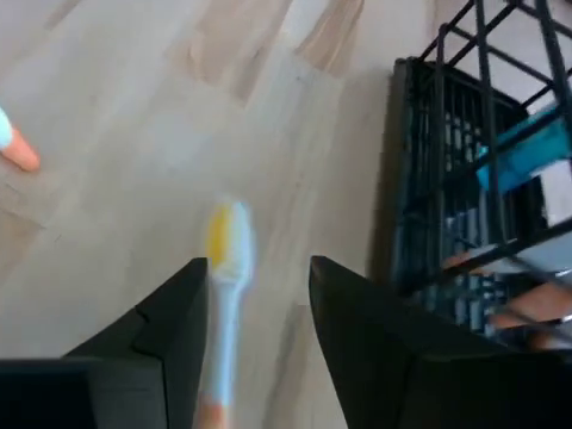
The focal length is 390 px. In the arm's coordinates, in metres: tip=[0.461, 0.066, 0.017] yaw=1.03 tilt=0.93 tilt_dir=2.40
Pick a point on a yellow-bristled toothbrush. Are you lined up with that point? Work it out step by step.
Yellow-bristled toothbrush: pixel (229, 230)
Spot straight below the gripper: (238, 304)
Error right in the image: about -0.004 m
Error up in the image: about 0.028 m
Image right, in the arm's axes = (cos(yaw), sin(yaw)) = (cos(1.03), sin(1.03)) = (0.515, 0.857)
Image up, in the arm's axes = (-sin(yaw), cos(yaw)) = (-0.857, 0.515)
Move = error right * image right + error up * image up = -0.004 * (0.515, 0.857) + 0.028 * (-0.857, 0.515) = (-0.026, 0.011) m
Goal = tip + move = (0.461, 0.066) + (-0.026, 0.011) = (0.435, 0.077) m
Length of the move = sqrt((-0.026)^2 + 0.011^2) = 0.028 m
Lined up (within 0.02 m)? 0.028 >= 0.02, so no
